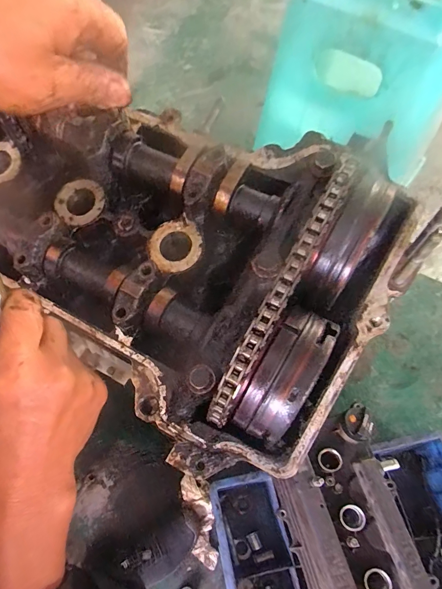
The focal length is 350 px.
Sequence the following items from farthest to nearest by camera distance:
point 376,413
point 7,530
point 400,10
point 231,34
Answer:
point 231,34 → point 376,413 → point 400,10 → point 7,530

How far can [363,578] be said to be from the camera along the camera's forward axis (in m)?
0.426

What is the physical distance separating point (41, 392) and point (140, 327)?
0.084 metres

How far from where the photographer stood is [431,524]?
1.806ft

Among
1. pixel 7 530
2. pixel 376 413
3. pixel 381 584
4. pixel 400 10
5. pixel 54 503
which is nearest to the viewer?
pixel 7 530

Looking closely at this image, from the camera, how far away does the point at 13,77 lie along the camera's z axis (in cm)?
21.7

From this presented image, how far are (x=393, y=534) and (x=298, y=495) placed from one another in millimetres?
134

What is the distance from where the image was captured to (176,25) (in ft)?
4.664

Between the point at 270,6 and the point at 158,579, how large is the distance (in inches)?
69.81

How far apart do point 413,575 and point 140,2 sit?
1783 mm

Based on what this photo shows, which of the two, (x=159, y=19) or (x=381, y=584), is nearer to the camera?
(x=381, y=584)

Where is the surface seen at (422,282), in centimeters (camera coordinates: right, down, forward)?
(46.4, -0.6, 89.2)

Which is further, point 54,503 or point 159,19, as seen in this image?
point 159,19

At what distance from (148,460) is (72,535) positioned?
0.200 m

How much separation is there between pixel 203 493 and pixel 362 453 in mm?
290

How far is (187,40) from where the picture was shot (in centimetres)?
138.8

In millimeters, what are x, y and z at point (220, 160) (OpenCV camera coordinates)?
(-4, -85, 268)

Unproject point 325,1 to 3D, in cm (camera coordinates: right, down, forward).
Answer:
(14.9, -42.2, 66.5)

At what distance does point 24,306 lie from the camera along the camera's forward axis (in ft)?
0.621

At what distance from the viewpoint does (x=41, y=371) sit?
17.2 cm

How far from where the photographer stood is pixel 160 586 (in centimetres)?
51.1

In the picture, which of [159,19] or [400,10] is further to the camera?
[159,19]

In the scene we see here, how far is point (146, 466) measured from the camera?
63.9 cm
